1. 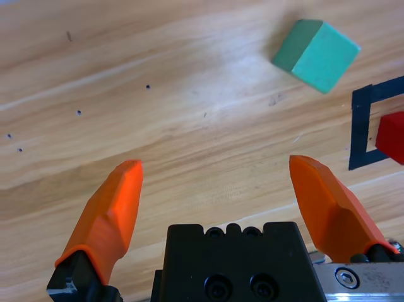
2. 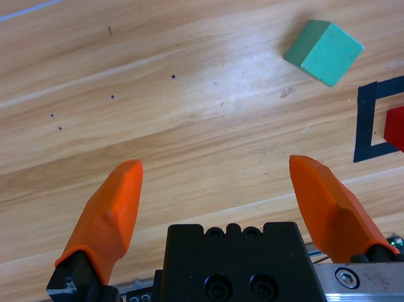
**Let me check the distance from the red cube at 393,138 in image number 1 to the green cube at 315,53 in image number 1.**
0.148 meters.

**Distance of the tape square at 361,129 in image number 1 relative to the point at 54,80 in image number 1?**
0.307 meters.

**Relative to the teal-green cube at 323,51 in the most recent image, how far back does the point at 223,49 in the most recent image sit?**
0.033 meters.

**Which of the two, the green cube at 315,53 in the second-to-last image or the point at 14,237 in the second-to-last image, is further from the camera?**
The point at 14,237 in the second-to-last image.

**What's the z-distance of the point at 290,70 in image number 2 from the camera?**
0.254 meters.

